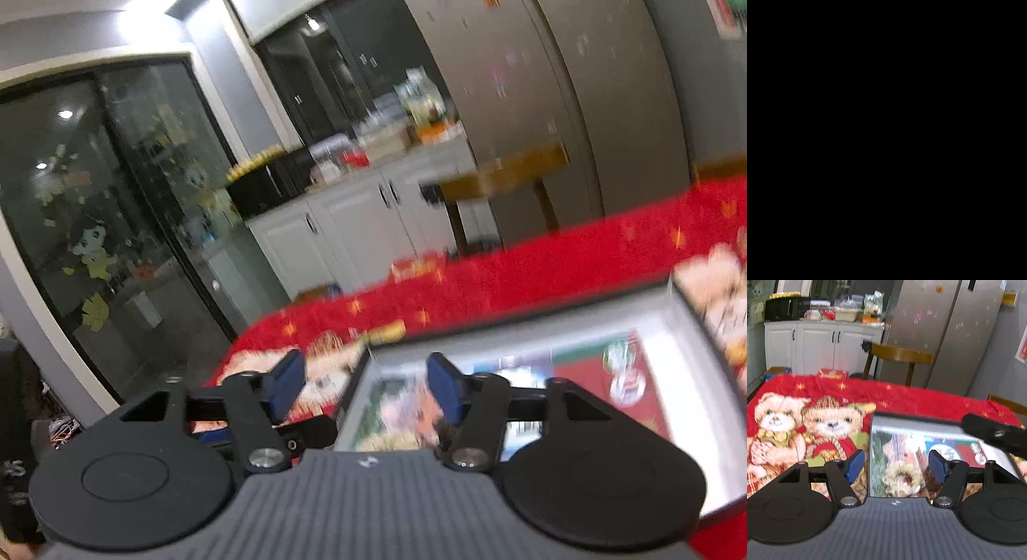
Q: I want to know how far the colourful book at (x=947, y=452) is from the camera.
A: 31.6 cm
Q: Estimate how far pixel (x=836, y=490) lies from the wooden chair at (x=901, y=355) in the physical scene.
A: 99.3 cm
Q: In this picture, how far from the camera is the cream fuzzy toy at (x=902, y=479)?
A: 23.7 cm
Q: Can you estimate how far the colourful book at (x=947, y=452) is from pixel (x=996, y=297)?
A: 158.0 cm
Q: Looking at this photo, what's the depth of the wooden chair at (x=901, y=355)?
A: 95.3 cm
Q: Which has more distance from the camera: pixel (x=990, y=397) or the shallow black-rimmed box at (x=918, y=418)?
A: pixel (x=990, y=397)
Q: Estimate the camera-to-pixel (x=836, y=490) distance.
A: 6.9 cm
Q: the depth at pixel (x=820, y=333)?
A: 137.3 cm
